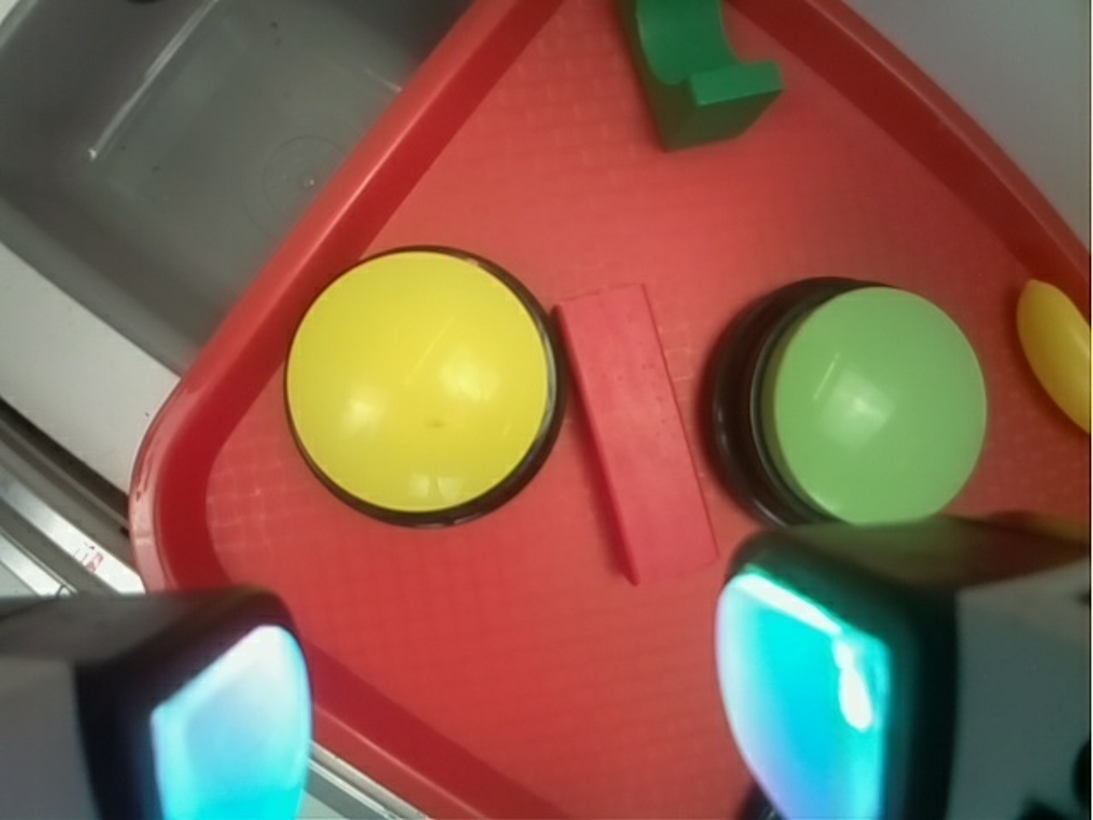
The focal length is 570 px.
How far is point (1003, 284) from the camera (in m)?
0.200
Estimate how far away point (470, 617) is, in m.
0.185
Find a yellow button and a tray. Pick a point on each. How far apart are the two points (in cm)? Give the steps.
Yellow button: at (422, 371), depth ≈ 14.9 cm
Tray: at (496, 673), depth ≈ 18.5 cm
Offset across the image ≈ 9.9 cm
Depth offset = 18.5 − 14.9 = 3.6 cm
Straight-line distance = √(offset across the image² + depth offset²) = √(9.9² + 3.6²) = 10.5 cm
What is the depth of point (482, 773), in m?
0.183
